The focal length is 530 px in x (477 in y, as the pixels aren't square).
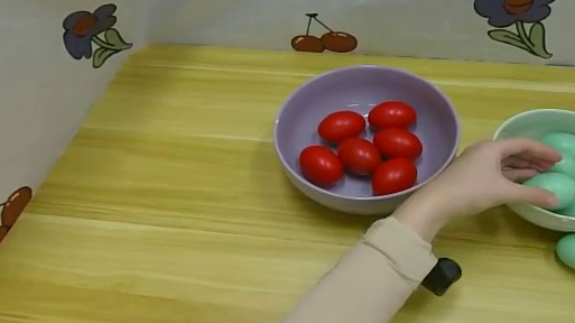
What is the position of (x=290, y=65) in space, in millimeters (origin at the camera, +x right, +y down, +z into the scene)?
(4, -157, 770)

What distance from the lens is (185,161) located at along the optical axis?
69.5 cm

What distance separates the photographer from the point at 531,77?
694mm

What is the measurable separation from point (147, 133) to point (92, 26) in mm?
172

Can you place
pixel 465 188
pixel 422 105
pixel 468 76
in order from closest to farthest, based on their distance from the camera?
1. pixel 465 188
2. pixel 422 105
3. pixel 468 76

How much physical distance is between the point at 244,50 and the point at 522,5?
407mm

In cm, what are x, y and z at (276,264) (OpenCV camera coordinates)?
(-1.0, 11.8, 58.8)

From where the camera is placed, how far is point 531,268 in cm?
52.4

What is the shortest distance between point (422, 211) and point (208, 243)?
26.5 cm

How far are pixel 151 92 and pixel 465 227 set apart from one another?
47.7 centimetres

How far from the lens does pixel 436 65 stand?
73.1 centimetres

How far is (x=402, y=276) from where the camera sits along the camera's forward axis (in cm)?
42.5

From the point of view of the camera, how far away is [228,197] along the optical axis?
2.130ft

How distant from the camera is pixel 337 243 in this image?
59.8 centimetres

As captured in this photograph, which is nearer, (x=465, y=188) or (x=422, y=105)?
(x=465, y=188)

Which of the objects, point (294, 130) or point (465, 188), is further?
point (294, 130)

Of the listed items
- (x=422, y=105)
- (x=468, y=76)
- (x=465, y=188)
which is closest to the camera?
(x=465, y=188)

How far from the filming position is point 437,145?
59.7cm

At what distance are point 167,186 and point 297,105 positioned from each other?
200 millimetres

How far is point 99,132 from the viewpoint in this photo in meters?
0.73

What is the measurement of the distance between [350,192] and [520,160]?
191 mm

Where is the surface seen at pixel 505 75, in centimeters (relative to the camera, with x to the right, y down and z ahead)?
(30.7, -13.2, 70.1)
